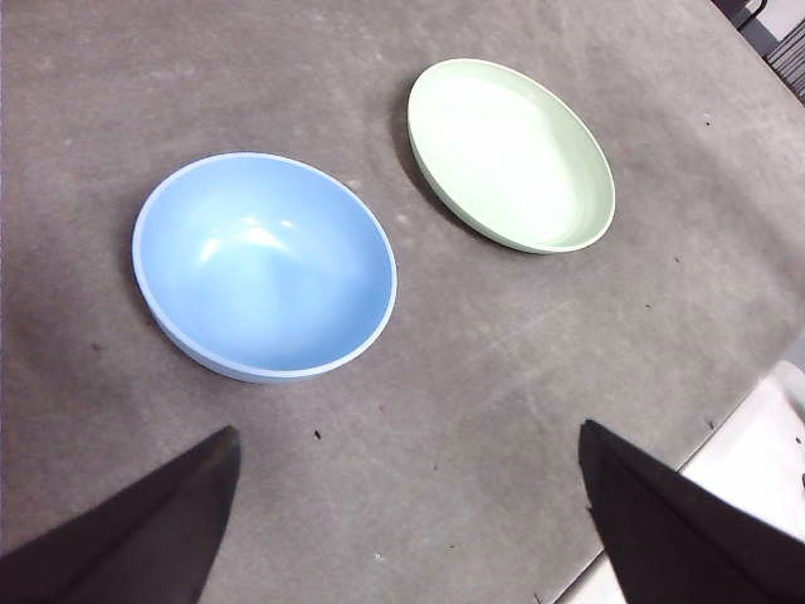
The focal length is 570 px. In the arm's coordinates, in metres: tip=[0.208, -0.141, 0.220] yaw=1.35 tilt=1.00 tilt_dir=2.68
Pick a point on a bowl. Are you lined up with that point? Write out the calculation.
Bowl: at (263, 263)
Going straight down, the gripper lands at: (269, 583)
Offset right in the image ≈ -0.030 m
Offset up in the image ≈ 0.171 m
Image right, in the arm's axes = (cos(yaw), sin(yaw)) = (cos(1.35), sin(1.35)) = (0.219, 0.976)
Image up, in the arm's axes = (-sin(yaw), cos(yaw)) = (-0.976, 0.219)
Move = offset right × image right + offset up × image up = -0.030 × (0.219, 0.976) + 0.171 × (-0.976, 0.219) = (-0.173, 0.008) m
Goal = tip + move = (0.208, -0.141) + (-0.173, 0.008) = (0.035, -0.133) m
Distance to move = √((-0.173)² + 0.008²) = 0.173 m
Lined up (within 0.02 m)? 0.173 ≥ 0.02, so no
